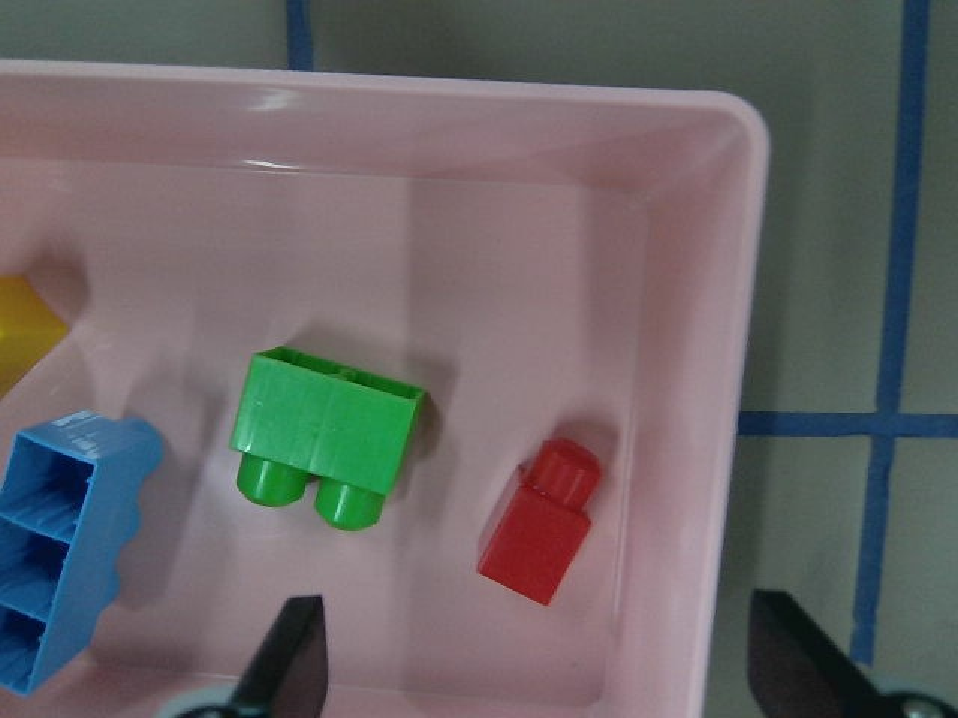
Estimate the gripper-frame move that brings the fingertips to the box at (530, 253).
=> Right by 0.7 centimeters; up by 9.0 centimeters; forward by 12.8 centimeters.
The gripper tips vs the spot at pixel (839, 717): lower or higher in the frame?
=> Higher.
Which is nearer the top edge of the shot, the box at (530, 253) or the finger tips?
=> The box at (530, 253).
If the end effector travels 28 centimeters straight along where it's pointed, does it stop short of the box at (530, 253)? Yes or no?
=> No.
